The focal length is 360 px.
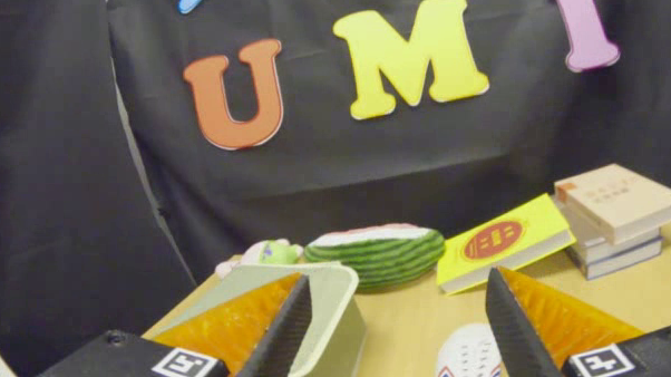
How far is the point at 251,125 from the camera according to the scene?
101.2 centimetres

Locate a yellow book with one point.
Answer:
(506, 242)

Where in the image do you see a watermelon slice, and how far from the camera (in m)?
[379,252], 0.693 m

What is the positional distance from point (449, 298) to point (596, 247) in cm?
30.2

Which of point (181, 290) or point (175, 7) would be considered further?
point (181, 290)

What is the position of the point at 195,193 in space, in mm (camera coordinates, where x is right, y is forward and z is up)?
(-469, 1142, -36)

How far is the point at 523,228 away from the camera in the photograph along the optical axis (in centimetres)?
63.3

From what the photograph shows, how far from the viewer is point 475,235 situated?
29.03 inches

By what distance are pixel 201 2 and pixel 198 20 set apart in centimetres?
7.0

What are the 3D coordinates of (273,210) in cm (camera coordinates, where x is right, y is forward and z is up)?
(-18.5, 106.3, -7.8)

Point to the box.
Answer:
[323,344]

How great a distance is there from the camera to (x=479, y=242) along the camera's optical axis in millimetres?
701

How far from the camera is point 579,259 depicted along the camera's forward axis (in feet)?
1.781

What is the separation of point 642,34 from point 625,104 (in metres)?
0.247

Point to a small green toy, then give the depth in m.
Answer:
(266, 255), 0.787 m

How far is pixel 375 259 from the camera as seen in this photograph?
693mm

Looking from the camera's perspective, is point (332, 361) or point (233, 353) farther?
point (332, 361)

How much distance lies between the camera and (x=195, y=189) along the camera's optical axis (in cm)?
112.6

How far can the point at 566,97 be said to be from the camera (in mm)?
753

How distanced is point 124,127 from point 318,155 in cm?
74.1

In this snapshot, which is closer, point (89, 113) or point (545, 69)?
point (545, 69)
